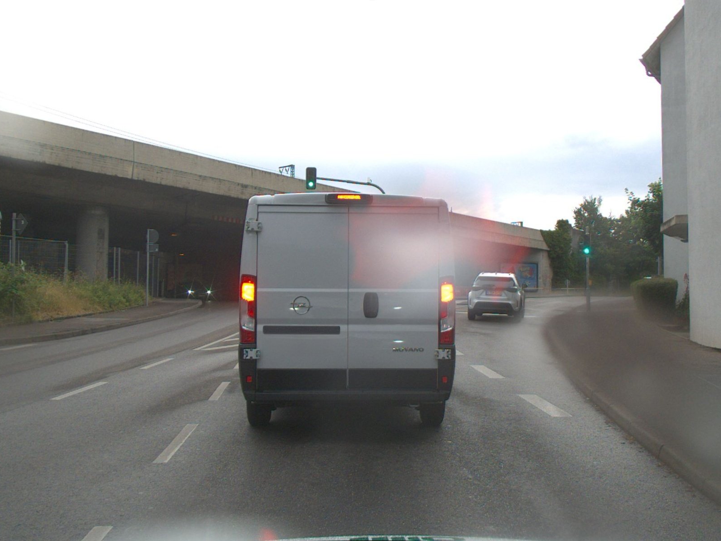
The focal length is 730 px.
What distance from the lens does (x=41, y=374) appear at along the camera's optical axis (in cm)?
1133

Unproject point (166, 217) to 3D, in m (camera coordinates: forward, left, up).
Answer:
(42.01, 11.14, 2.88)

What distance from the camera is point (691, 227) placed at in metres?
15.2

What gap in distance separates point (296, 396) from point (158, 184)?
31.3 meters

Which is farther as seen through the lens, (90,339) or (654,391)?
(90,339)

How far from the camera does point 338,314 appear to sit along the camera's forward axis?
665 centimetres

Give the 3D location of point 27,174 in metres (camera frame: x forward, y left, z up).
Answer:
(33.23, 15.15, 4.17)

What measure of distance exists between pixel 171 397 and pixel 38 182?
28.1 metres

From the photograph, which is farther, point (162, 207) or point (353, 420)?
point (162, 207)

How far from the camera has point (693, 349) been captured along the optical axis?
13.3 meters

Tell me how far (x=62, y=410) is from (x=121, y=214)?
34.5 metres

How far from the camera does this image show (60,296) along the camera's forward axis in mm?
23383

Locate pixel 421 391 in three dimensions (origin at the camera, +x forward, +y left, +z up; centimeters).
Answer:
(661, -55, -105)

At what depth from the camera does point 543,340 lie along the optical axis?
1691 centimetres

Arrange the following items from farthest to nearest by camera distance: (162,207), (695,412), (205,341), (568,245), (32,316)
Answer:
(568,245), (162,207), (32,316), (205,341), (695,412)

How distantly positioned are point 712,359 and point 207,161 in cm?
3079

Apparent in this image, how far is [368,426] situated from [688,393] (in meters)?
4.49

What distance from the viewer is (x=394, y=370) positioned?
6641 mm

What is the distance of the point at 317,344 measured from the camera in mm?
6656

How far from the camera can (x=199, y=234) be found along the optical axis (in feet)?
170

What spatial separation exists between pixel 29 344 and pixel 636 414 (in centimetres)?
1389

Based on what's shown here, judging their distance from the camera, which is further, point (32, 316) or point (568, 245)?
point (568, 245)

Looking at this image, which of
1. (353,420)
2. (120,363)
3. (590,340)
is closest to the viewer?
(353,420)
